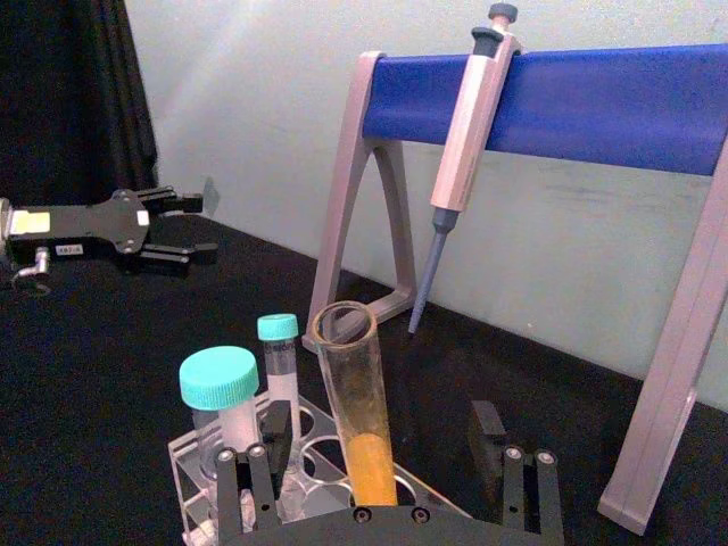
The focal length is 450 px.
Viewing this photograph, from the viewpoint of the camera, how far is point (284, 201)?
0.689 m

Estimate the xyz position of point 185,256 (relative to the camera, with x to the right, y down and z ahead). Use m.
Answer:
(-0.141, -0.014, 0.360)

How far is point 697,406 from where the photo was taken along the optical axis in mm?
366

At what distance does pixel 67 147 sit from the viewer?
853mm

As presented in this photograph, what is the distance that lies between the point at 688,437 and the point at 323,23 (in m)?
0.557

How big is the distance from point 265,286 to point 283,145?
0.217 metres

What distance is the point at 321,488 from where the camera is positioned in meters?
0.242

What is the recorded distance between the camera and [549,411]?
14.22 inches

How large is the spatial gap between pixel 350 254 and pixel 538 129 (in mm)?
361

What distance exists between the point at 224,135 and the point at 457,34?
1.480ft

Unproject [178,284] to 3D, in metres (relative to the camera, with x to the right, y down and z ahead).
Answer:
(-0.239, 0.015, 0.584)

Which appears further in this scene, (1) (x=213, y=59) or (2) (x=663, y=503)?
(1) (x=213, y=59)

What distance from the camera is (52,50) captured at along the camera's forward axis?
2.622 ft

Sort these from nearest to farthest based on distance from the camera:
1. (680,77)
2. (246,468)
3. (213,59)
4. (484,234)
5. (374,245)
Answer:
(246,468) → (680,77) → (484,234) → (374,245) → (213,59)

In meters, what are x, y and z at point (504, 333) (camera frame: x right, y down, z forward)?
(0.152, 0.064, 0.475)

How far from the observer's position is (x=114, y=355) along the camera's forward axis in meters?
0.433

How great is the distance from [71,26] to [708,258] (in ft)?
3.348

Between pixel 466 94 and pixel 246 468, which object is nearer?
pixel 246 468

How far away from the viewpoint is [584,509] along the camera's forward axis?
0.910 ft

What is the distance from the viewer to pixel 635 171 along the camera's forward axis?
0.367 metres

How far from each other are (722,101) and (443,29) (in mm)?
283

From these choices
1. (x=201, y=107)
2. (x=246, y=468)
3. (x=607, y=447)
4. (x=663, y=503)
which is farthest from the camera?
(x=201, y=107)

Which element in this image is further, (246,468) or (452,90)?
(452,90)
